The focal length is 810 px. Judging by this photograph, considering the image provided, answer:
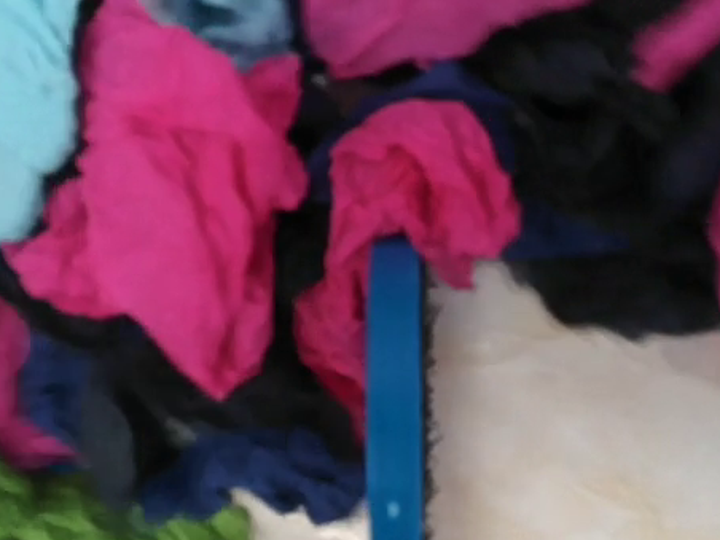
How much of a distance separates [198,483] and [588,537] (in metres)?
0.101

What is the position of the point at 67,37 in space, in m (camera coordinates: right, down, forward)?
(-0.049, -0.039, 0.129)

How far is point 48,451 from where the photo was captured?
19.0cm

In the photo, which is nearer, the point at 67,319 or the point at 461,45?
the point at 461,45

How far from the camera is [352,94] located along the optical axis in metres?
0.172

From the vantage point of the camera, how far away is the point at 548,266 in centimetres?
17.7

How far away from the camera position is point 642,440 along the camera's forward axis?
0.645 feet

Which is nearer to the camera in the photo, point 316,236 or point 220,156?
point 220,156

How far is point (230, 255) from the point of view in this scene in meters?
0.136

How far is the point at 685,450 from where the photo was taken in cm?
19.7

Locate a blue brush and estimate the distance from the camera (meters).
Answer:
(395, 424), 0.154 meters

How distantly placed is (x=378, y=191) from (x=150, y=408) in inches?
2.89

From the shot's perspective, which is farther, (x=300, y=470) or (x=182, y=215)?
(x=300, y=470)

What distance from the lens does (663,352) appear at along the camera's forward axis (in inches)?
7.57

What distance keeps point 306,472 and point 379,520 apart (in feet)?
0.073

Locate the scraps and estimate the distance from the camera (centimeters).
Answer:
(182,215), 13.3 centimeters

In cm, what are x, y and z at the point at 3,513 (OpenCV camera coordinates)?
(-8.2, 5.6, 17.5)

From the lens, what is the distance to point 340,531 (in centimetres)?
20.0

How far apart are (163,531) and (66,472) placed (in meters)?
0.028
